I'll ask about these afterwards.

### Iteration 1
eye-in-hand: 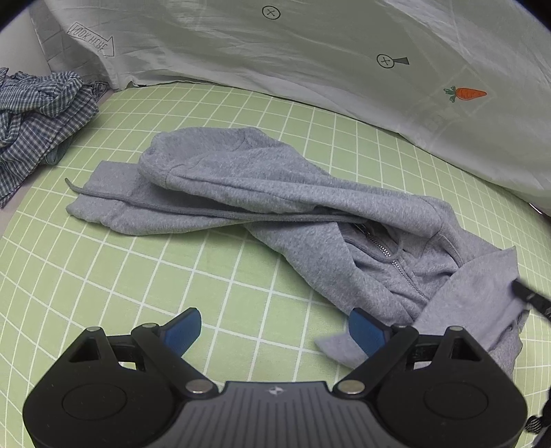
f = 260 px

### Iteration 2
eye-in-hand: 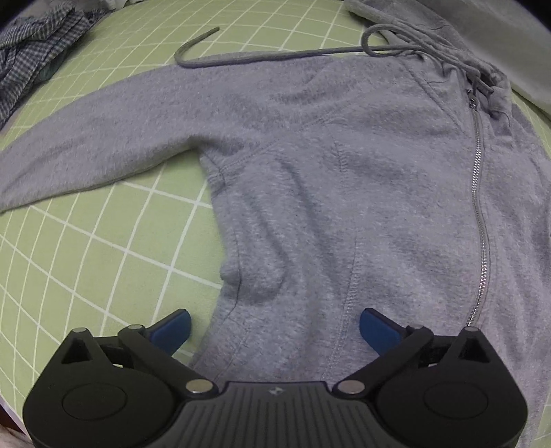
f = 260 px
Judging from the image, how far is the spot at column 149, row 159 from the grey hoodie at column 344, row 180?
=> 137 mm.
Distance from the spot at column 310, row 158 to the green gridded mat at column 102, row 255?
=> 161 mm.
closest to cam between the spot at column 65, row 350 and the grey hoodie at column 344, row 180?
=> The spot at column 65, row 350.
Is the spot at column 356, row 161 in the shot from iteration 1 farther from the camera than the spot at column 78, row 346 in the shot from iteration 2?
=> Yes.
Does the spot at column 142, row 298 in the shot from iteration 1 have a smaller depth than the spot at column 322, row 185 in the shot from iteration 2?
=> No.
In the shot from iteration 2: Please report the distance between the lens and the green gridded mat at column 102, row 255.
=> 155 mm.
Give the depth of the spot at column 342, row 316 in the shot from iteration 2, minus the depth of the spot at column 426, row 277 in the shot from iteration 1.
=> -94 mm.
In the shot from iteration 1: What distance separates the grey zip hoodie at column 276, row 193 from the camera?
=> 209 mm.
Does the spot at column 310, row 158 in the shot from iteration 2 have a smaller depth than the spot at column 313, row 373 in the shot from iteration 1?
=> Yes.
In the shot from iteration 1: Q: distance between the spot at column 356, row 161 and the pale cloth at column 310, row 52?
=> 199 mm.
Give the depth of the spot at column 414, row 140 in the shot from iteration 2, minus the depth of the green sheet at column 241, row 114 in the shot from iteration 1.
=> -191 mm.
